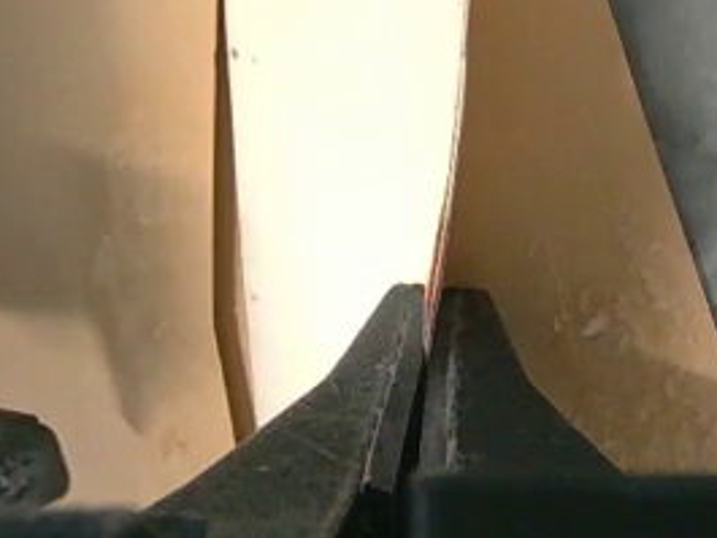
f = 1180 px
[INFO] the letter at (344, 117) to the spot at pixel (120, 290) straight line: 6.8 centimetres
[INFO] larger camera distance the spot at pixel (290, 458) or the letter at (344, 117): The letter at (344, 117)
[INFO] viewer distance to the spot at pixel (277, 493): 8.4 centimetres
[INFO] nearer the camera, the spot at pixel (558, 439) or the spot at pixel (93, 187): The spot at pixel (558, 439)
